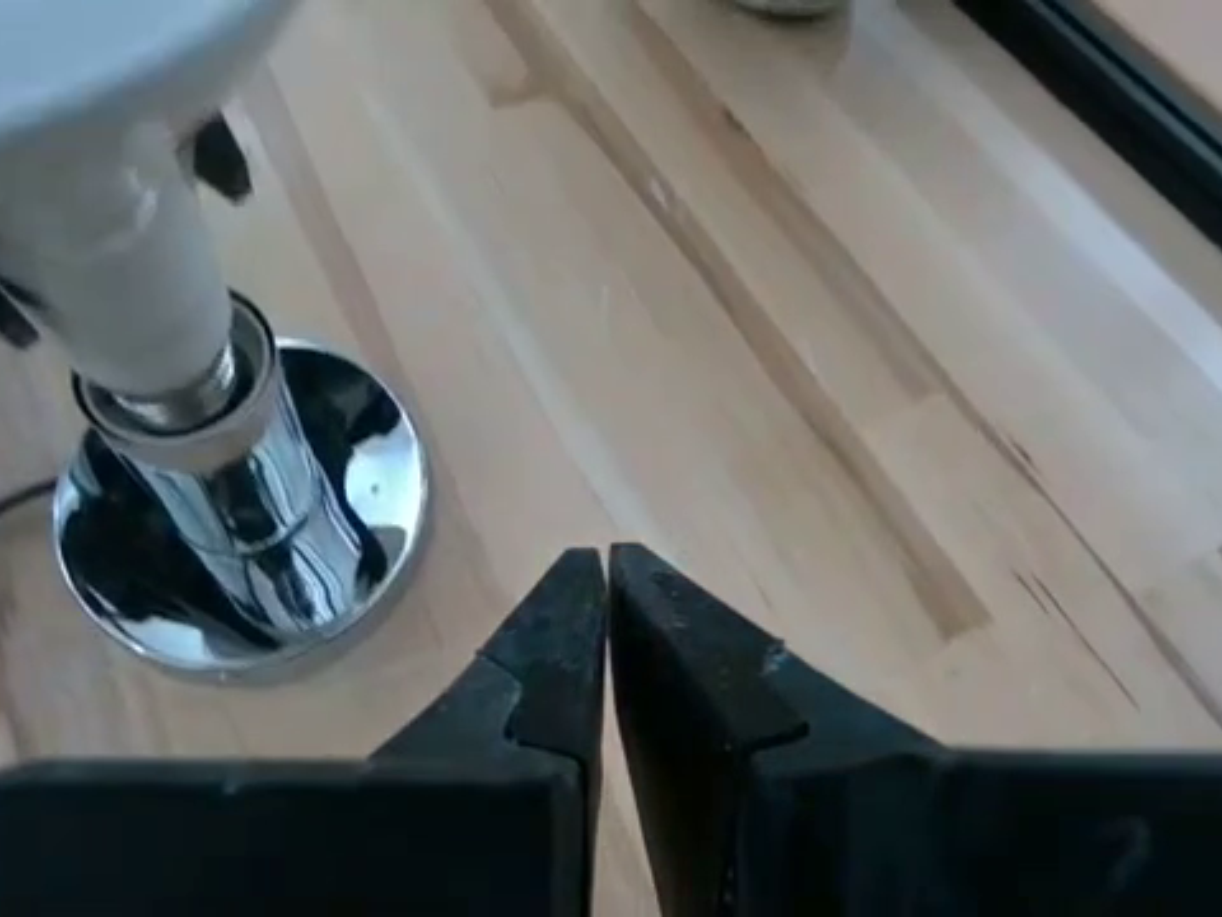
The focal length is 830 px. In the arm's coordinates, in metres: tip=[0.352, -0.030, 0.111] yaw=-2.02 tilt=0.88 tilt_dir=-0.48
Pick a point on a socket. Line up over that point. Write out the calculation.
Socket: at (238, 520)
Where the gripper would land: (558, 768)
Error right in the picture ≈ -0.083 m
Error up in the picture ≈ 0.053 m
Picture right, in the arm's axes = (cos(yaw), sin(yaw)) = (cos(-2.02), sin(-2.02)) = (-0.434, -0.901)
Picture up, in the arm's axes = (-sin(yaw), cos(yaw)) = (0.901, -0.434)
Move = error right × picture right + error up × picture up = -0.083 × (-0.434, -0.901) + 0.053 × (0.901, -0.434) = (0.084, 0.052) m
Goal = tip + move = (0.352, -0.030) + (0.084, 0.052) = (0.436, 0.022) m
Distance to move = √(0.084² + 0.052²) = 0.099 m
Already lined up (within 0.02 m)? 0.099 ≥ 0.02, so no
